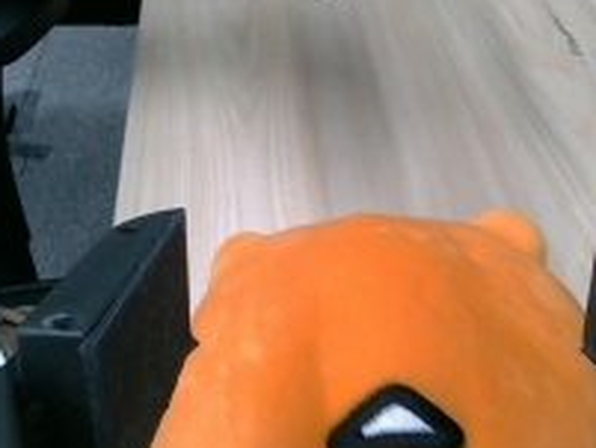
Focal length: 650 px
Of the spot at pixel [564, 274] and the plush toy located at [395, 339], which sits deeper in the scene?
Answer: The spot at pixel [564, 274].
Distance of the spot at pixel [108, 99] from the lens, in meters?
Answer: About 1.467m.
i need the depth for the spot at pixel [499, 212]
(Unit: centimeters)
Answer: About 21.4cm.
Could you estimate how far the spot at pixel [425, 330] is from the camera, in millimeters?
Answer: About 147mm.
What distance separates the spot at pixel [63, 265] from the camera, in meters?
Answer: About 1.168m.
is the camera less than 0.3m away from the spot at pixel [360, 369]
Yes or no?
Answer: Yes.
